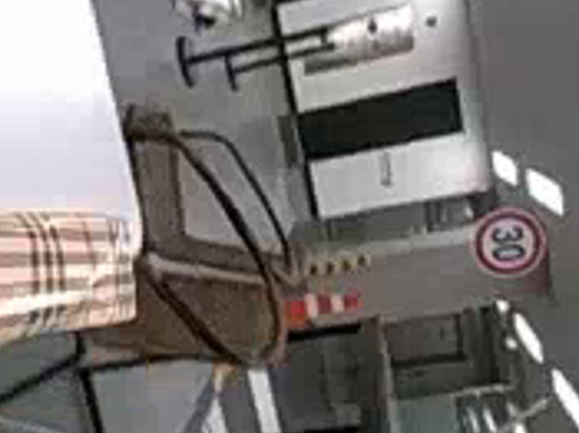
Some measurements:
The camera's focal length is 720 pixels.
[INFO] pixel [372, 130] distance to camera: 9.92 m
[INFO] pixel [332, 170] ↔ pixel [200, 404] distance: 6.85 m
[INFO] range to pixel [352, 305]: 5.03 m
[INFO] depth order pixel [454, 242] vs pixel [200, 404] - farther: pixel [454, 242]
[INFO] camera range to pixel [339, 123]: 9.96 m
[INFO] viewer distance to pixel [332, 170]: 10.07 m
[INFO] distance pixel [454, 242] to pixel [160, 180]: 6.38 m
